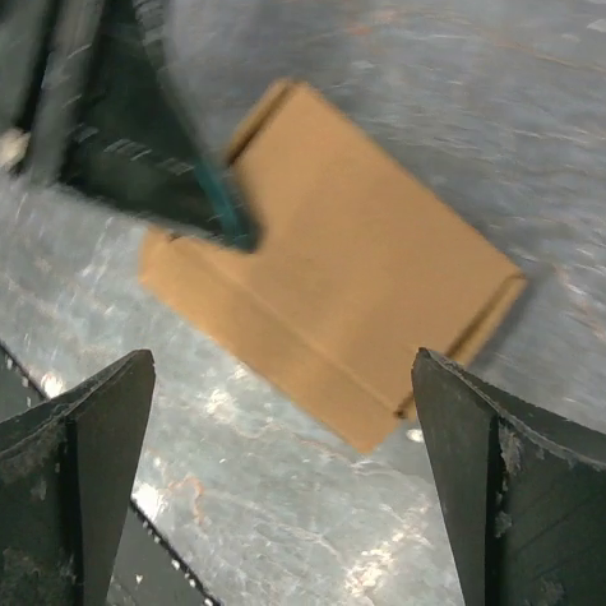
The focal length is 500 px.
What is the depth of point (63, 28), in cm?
16.1
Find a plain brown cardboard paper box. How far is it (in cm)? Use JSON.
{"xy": [365, 273], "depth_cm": 21.1}
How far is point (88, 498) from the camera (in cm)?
10.1
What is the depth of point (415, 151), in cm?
25.6
